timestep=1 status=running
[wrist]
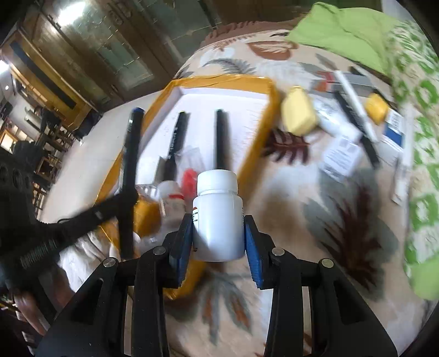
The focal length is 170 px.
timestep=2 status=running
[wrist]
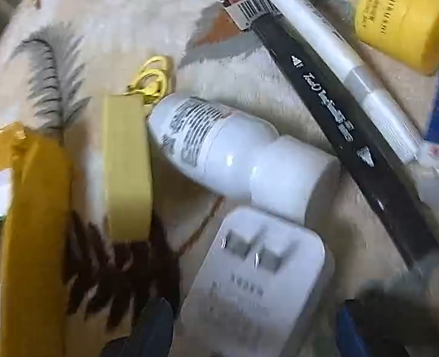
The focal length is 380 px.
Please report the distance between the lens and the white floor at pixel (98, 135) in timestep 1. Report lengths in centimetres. 168.3 centimetres or so.
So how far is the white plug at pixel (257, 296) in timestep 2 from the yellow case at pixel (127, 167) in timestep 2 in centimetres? Best guess: 6.9 centimetres.
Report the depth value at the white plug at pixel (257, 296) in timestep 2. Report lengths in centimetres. Looks like 11.7 centimetres.
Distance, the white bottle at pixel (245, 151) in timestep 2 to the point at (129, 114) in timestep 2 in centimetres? Straight line: 5.7 centimetres.
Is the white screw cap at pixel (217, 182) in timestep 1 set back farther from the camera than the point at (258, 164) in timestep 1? No.
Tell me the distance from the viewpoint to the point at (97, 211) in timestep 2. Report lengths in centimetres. 20.0 centimetres or so.
